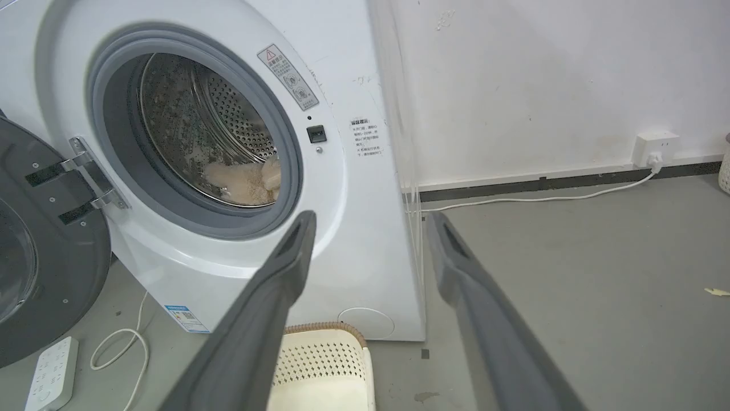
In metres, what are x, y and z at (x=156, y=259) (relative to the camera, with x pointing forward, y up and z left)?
(0.551, -0.116, 0.413)

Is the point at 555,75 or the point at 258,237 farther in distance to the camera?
the point at 555,75

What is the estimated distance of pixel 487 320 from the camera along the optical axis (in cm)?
6.9

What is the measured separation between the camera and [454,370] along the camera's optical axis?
0.532m

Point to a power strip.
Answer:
(52,373)

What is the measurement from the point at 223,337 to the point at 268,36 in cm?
33.4

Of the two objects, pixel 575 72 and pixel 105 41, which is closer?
pixel 105 41

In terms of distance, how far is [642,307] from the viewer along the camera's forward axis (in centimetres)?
53.9

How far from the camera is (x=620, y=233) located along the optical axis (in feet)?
2.300

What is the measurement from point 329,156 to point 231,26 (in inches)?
7.23

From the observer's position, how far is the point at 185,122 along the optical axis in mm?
589

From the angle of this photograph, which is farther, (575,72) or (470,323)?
(575,72)

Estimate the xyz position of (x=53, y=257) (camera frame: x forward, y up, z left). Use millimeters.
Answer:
(441, -94, 515)

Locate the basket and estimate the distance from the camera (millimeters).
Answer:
(328,366), 545 millimeters

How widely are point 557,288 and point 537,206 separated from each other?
31.6cm

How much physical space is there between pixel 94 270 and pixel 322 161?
0.470 meters

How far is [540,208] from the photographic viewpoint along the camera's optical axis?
2.781 ft

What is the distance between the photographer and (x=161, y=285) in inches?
23.75

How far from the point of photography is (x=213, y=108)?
66.3 cm
